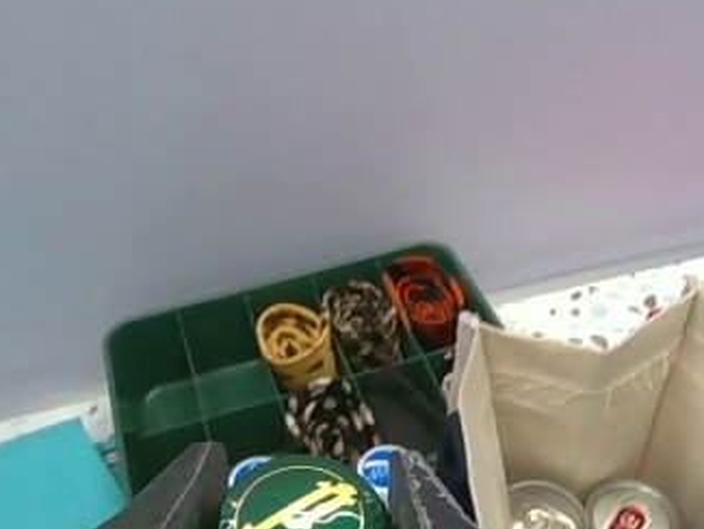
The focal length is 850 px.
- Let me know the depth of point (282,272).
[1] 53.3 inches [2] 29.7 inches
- 2
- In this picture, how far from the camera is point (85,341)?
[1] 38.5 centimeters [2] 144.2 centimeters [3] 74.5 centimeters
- 3
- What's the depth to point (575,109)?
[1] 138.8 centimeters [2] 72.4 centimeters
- 2
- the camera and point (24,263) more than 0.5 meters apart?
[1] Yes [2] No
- 1
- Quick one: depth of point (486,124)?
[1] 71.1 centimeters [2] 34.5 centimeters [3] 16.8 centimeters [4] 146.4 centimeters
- 1
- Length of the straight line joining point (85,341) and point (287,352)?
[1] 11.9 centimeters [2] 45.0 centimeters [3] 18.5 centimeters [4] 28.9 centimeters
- 3
